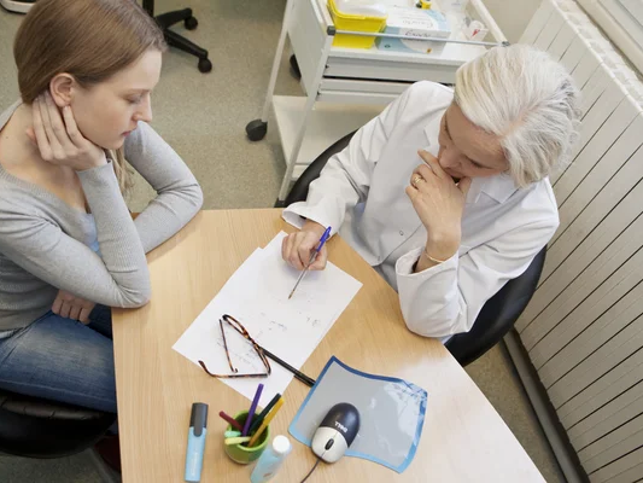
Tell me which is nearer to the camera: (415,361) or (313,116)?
(415,361)

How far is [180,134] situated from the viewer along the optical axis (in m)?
2.49

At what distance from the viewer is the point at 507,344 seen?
215 centimetres

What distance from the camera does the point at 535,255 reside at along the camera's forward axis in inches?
50.0

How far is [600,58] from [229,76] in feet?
6.06

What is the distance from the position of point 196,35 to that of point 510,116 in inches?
96.1

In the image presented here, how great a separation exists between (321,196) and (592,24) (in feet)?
3.67

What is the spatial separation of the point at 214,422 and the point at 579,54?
1464 mm

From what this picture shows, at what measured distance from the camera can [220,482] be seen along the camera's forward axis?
33.3 inches

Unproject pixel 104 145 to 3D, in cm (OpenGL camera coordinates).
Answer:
(-41, 18, -99)

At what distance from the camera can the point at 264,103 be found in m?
2.64

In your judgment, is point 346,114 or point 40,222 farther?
point 346,114

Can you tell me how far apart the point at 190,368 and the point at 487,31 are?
1.59 m

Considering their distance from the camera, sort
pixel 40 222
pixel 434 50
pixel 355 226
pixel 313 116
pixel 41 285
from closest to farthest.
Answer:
pixel 40 222 → pixel 41 285 → pixel 355 226 → pixel 434 50 → pixel 313 116

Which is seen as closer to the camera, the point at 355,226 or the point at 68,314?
the point at 68,314

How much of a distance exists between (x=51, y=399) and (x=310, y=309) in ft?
1.95

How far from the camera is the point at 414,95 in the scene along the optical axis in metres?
1.32

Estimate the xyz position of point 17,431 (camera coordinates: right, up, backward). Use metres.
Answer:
(-0.58, -0.36, -1.01)

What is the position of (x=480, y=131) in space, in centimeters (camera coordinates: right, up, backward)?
(30, 21, -103)

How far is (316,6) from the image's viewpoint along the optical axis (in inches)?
70.7

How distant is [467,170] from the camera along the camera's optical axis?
114cm

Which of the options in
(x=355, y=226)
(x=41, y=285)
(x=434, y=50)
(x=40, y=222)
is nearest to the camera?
(x=40, y=222)

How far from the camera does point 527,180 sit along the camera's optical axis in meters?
1.08
